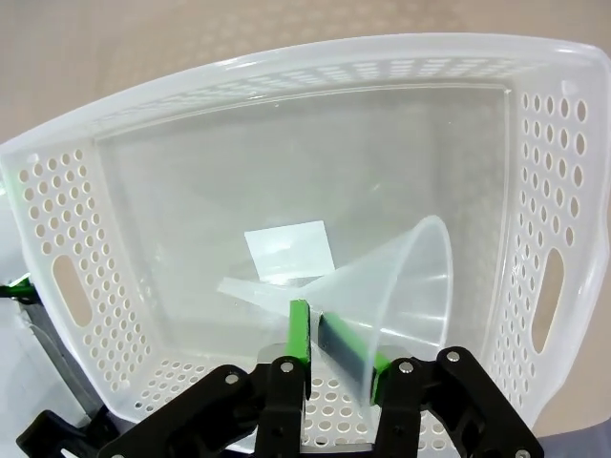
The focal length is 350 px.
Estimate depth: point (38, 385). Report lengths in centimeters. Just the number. 170.8
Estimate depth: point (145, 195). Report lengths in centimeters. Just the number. 21.6
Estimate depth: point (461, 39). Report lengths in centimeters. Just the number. 8.3
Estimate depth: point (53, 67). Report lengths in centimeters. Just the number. 19.1
